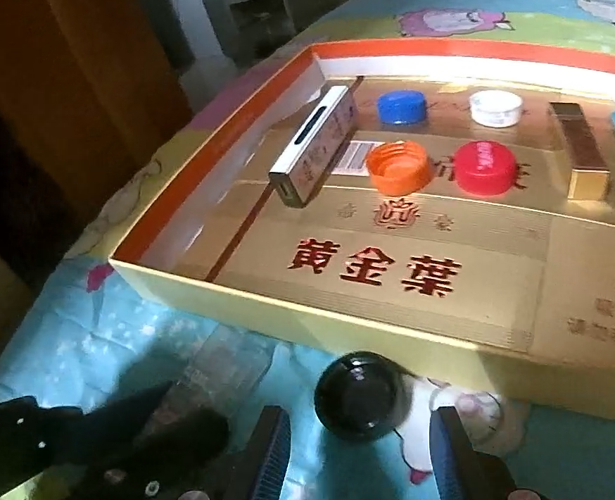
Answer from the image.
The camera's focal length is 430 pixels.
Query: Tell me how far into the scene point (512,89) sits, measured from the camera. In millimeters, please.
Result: around 253 millimeters
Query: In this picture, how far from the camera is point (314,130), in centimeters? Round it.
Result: around 22 centimeters
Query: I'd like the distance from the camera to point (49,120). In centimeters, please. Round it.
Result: around 27 centimeters
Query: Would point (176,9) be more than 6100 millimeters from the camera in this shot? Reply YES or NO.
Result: NO
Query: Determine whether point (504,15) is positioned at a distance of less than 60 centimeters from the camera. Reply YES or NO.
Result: YES
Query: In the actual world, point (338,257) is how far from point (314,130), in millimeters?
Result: around 72 millimeters
